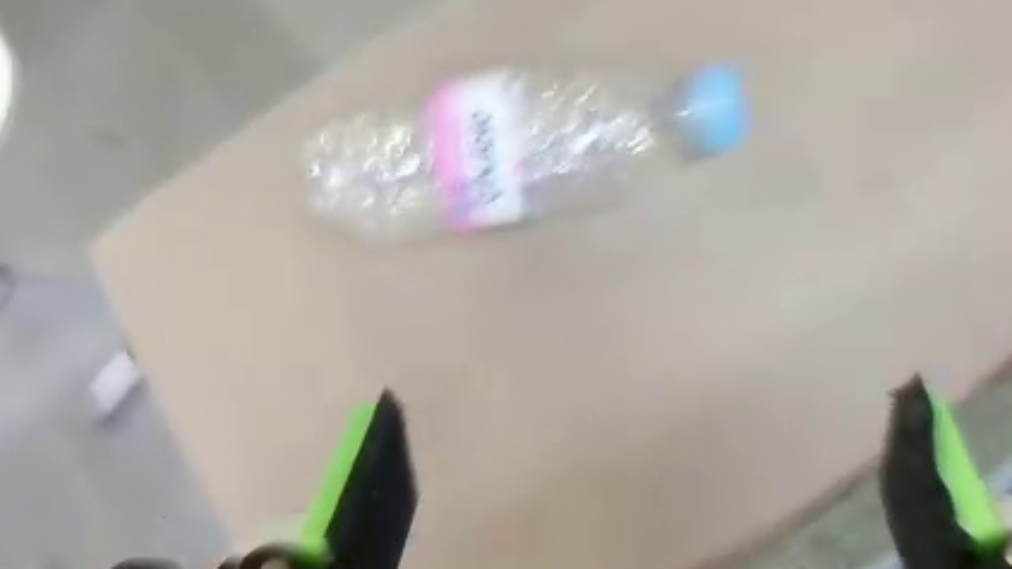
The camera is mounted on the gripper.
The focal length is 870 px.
Prompt: With the bottle at (x=509, y=147) in the right hand and the blue cap at (x=713, y=114) in the left, each pinched across its width, which hand has the larger gap between its fingers, right arm or left arm? Return JSON.
Response: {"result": "right arm"}

Prompt: Claim one: the bottle at (x=509, y=147) is longer than the blue cap at (x=713, y=114). Claim two: the bottle at (x=509, y=147) is shorter than the blue cap at (x=713, y=114). Which one can be rejected, claim two or claim one? Return JSON.
Response: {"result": "claim two"}

Prompt: Which way should the blue cap at (x=713, y=114) slide to get farther from the centre of the photo, left or right? Return JSON.
Response: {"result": "right"}

Prompt: After a horizontal flip of the image, would the blue cap at (x=713, y=114) sit on the right side of the bottle at (x=509, y=147)? Return JSON.
Response: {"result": "no"}

